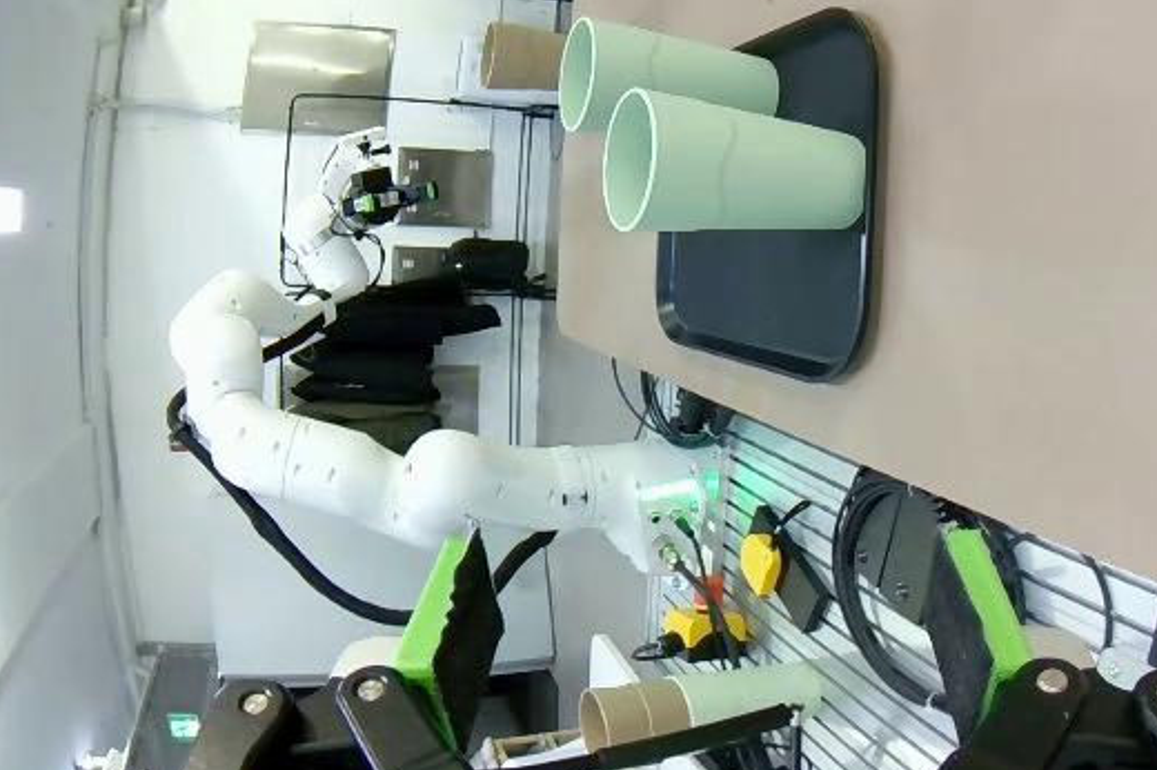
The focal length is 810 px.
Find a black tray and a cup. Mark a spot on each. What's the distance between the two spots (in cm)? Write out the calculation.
Black tray: pixel (773, 301), depth ≈ 63.1 cm
Cup: pixel (610, 58), depth ≈ 54.4 cm
Offset in the image plane ≈ 20.7 cm
Depth offset = 63.1 - 54.4 = 8.7 cm
Total distance = √(offset in the image plane² + depth offset²) = √(20.7² + 8.7²) = 22.5 cm
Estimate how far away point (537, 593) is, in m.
4.489
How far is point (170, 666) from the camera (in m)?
3.716
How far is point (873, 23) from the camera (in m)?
0.512
